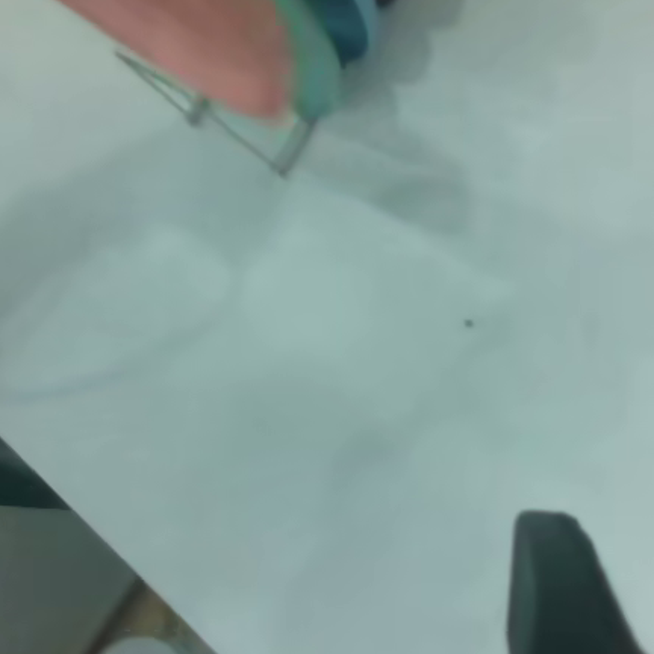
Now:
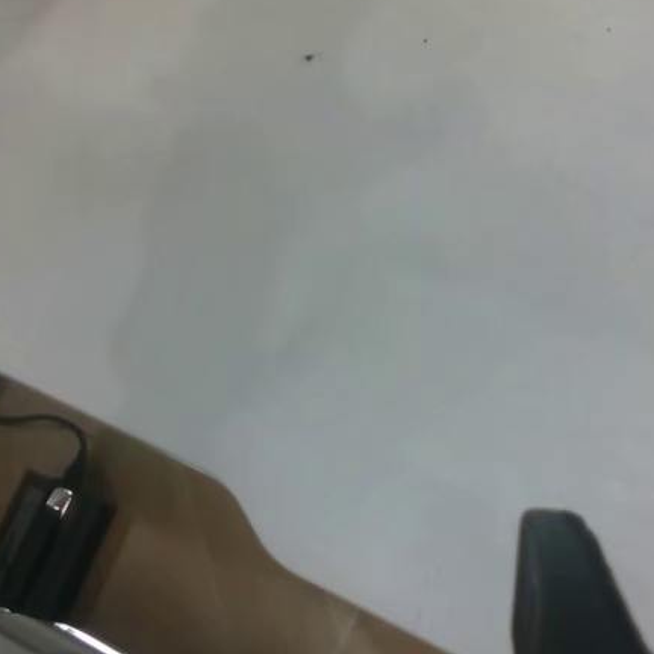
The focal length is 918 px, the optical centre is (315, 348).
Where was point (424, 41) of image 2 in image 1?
[597, 320]
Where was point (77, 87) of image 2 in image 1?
[254, 320]
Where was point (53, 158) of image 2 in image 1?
[225, 392]
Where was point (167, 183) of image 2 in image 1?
[317, 439]
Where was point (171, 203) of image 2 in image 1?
[319, 461]
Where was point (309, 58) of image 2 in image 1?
[469, 323]
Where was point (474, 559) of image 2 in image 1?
out of view
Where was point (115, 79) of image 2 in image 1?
[287, 317]
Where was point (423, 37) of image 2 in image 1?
[596, 314]
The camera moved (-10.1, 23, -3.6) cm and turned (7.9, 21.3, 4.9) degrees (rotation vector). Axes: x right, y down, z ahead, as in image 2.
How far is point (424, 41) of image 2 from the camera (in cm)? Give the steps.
In image 1: (597, 320)
Lens distortion: small
Corrected for the turn = (597, 320) rotated by (-7.9, -21.3, -4.9) degrees = (250, 438)
Disparity in y = 438 - 41 = 397 px
Pixels from centre = 438 - 348 = 90 px
Depth = (focal length * move down - pixels from centre * move ahead) / disparity = (918 * 23 - 90 * (-3.6)) / 397 = (21114 - (-324)) / 397 = 21438 / 397 = 54.0 cm
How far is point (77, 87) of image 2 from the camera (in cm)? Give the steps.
In image 1: (254, 320)
Lens distortion: small
Corrected for the turn = (254, 320) rotated by (-7.9, -21.3, -4.9) degrees = (-113, 474)
Disparity in y = 474 - 87 = 387 px
Pixels from centre = 474 - 348 = 126 px
Depth = (focal length * move down - pixels from centre * move ahead) / disparity = (918 * 23 - 126 * (-3.6)) / 387 = (21114 - (-453.6)) / 387 = 21567.6 / 387 = 55.7 cm
